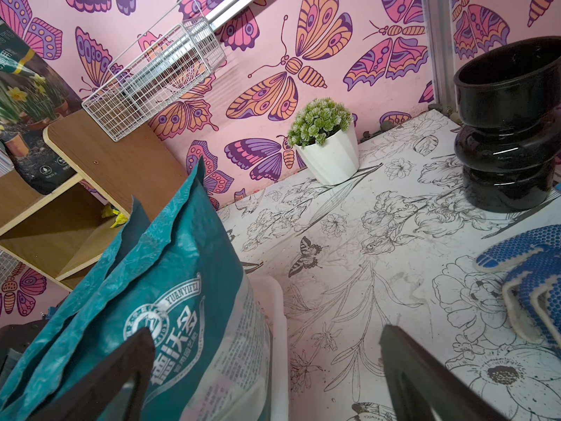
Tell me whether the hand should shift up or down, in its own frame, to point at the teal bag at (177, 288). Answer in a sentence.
In the gripper's own frame, pointing straight at the teal bag at (177, 288) requires the gripper to move down.
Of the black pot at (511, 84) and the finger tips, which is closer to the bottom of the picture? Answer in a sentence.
The finger tips are closer to the bottom edge than the black pot at (511, 84).
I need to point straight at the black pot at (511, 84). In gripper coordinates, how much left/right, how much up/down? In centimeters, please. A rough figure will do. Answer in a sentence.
To center the black pot at (511, 84) on the tool axis, the gripper moves 24 cm right and 8 cm up.
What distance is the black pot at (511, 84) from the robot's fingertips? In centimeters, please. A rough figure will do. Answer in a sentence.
The gap from the gripper tips to the black pot at (511, 84) is around 33 cm.
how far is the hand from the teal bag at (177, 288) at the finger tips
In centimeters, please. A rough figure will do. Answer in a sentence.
The teal bag at (177, 288) is located 8 cm from the end effector's fingertips.
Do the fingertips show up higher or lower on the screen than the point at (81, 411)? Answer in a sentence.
In the camera image, the fingertips appear higher than the point at (81, 411).
